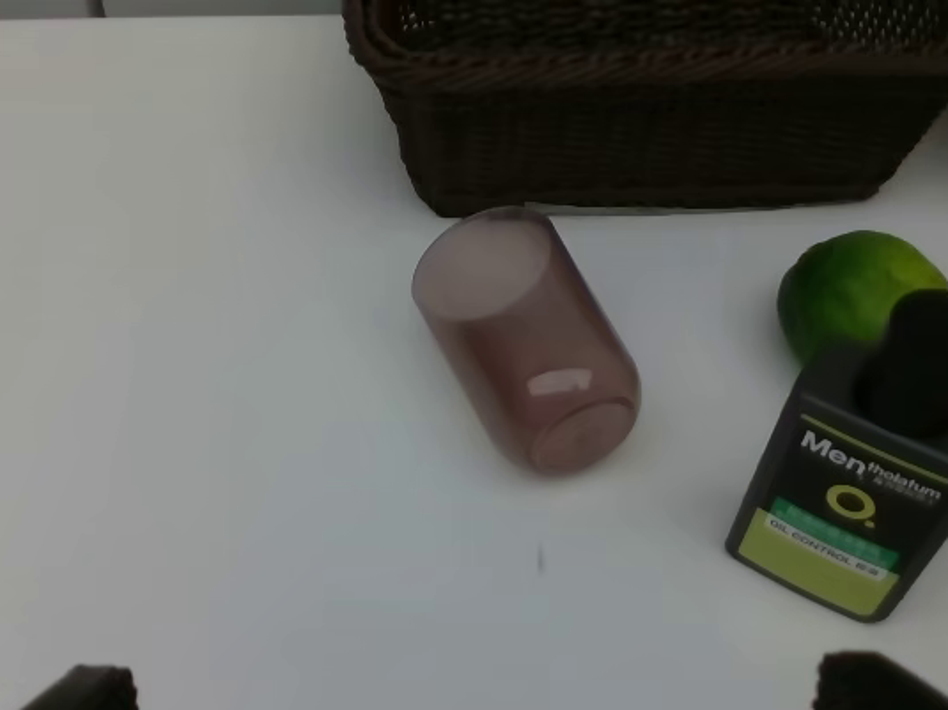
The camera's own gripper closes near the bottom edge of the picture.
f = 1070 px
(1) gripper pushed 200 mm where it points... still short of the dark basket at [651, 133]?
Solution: yes
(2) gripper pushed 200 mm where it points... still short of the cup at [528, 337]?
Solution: yes
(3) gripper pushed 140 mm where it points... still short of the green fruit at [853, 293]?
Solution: yes
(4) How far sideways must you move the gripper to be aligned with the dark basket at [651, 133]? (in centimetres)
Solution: right 9.1
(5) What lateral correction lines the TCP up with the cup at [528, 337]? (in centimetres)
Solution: right 3.0
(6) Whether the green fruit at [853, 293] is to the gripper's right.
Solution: yes
